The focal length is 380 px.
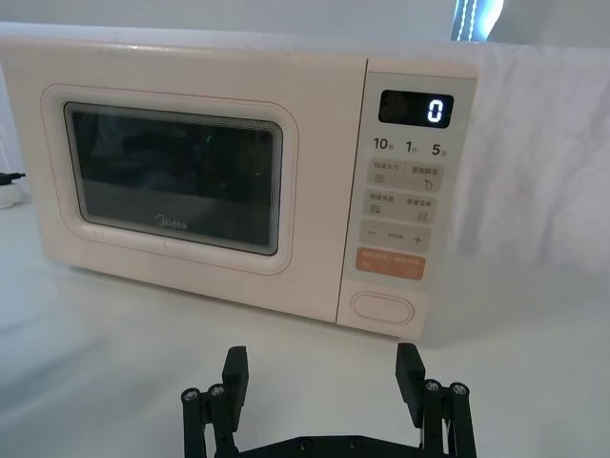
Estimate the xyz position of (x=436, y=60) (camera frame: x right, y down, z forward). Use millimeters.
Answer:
(96, -125, 272)

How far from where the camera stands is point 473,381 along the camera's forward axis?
1.081ft

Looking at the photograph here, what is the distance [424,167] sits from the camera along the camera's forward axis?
0.968 feet

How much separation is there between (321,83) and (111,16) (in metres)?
0.89

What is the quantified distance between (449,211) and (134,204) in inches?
12.01

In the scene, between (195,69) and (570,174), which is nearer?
(195,69)

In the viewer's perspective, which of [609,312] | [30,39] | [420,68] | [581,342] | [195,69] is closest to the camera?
[420,68]

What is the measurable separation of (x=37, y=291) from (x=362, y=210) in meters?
0.36

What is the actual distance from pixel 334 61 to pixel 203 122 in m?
0.12

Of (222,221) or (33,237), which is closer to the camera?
(222,221)

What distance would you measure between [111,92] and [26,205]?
0.40 meters

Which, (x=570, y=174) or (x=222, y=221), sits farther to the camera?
(x=570, y=174)

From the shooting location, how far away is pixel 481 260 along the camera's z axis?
0.55 m

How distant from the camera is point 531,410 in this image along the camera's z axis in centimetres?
30.4

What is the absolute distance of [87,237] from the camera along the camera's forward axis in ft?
1.36

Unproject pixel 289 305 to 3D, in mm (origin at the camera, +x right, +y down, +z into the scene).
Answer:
(-15, 74, 377)

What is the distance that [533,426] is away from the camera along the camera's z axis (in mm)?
289

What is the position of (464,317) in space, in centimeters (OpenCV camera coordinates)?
(17.9, 9.6, 41.6)

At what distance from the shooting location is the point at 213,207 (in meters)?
0.37

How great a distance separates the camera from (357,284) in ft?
1.14

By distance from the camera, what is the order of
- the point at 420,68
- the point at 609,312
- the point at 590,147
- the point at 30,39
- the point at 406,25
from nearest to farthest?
the point at 420,68 < the point at 30,39 < the point at 609,312 < the point at 590,147 < the point at 406,25

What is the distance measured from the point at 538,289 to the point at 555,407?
0.699 feet

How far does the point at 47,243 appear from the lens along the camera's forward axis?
433 mm
